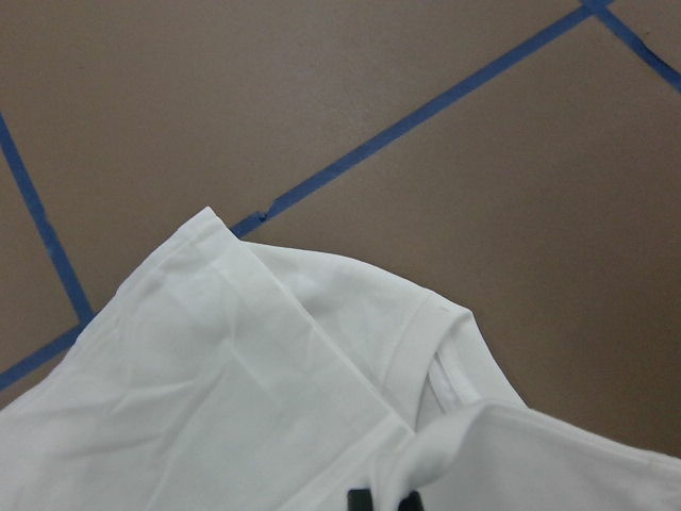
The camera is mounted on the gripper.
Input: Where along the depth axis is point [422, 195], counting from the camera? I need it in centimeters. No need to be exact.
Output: 31
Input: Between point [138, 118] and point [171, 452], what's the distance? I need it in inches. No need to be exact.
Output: 9
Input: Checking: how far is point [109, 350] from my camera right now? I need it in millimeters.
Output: 294
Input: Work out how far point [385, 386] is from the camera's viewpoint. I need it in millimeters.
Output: 271
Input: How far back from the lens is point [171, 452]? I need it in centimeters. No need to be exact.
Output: 27
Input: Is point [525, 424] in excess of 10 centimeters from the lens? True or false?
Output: True
